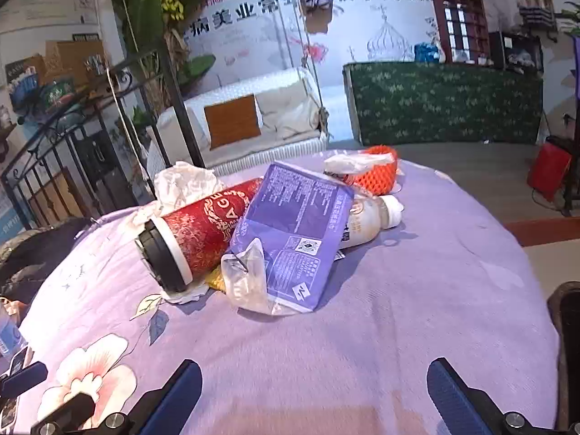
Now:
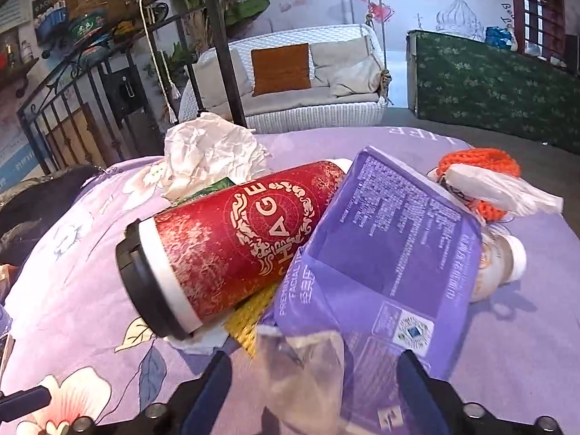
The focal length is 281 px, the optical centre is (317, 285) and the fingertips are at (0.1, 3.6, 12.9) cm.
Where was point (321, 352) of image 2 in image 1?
[253, 254]
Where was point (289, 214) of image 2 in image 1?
[236, 206]
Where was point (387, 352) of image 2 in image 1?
[291, 255]
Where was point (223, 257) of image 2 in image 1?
[202, 230]
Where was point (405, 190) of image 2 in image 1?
[299, 180]
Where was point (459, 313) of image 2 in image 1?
[337, 234]
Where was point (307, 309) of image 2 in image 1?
[245, 237]
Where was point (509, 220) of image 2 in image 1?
[397, 191]
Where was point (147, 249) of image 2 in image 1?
[160, 228]
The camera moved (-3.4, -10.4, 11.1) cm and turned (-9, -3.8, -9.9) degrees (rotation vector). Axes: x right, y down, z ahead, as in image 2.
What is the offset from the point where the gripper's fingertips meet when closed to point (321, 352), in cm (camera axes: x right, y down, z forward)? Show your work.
Same point in image 1: (253, 254)
Lens distortion: small
With the camera's turn undone = (253, 254) rotated by (9, 3.8, 9.9) degrees = (281, 200)
Disparity in y = 200 − 352 = -152 px
Pixels from centre = 200 − 285 = -85 px
Depth = (focal length × move down − pixels from centre × move ahead) / disparity = (281 × (-10.4) − (-85) × 11.1) / (-152) = (-2922.4 − (-943.5)) / (-152) = -1978.9 / (-152) = 13.0 cm
Right of the camera = (x − centre x) × depth / focal length = (321 − 317) × 13.0 / 281 = 0.2 cm
Down from the camera = (y − centre y) × depth / focal length = (352 − 285) × 13.0 / 281 = 3.1 cm
From the fingertips = (right, down, depth) − fingertips = (0.2, 3.1, 13.0) − (0.1, 3.6, 12.9) = (0.1, -0.5, 0.1) cm
Between the fingers? yes
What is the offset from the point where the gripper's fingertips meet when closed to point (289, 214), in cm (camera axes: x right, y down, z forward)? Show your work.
Same point in image 1: (236, 206)
Lens distortion: too large to triangulate
Estimated depth ≈ 18.0 cm
Right of the camera = (x − centre x) × depth / focal length = (289 − 317) × 18.0 / 281 = -1.8 cm
Down from the camera = (y − centre y) × depth / focal length = (214 − 285) × 18.0 / 281 = -4.5 cm
From the fingertips = (right, down, depth) − fingertips = (-1.8, -4.5, 18.0) − (0.1, 3.6, 12.9) = (-1.9, -8.1, 5.1) cm
Between the fingers? no
